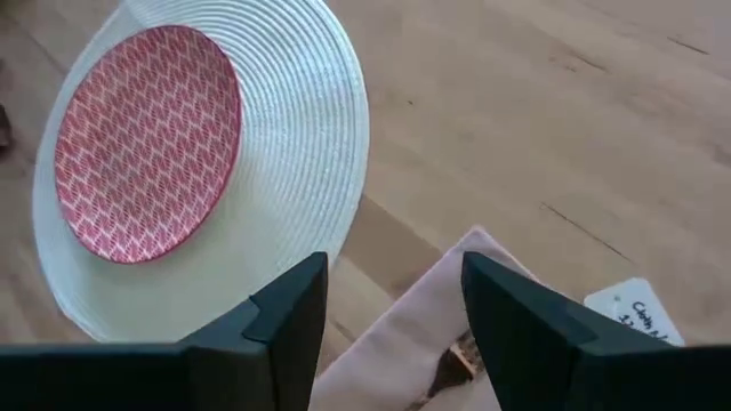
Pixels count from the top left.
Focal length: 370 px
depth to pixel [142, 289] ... 319 mm
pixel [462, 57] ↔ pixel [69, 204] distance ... 365 mm
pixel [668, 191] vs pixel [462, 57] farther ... pixel [462, 57]
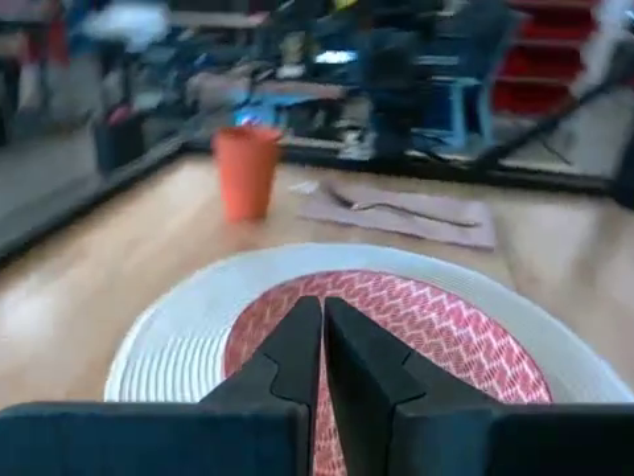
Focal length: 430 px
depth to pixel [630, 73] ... 639 mm
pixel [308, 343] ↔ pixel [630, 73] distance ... 760 mm
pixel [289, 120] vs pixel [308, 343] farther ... pixel [289, 120]
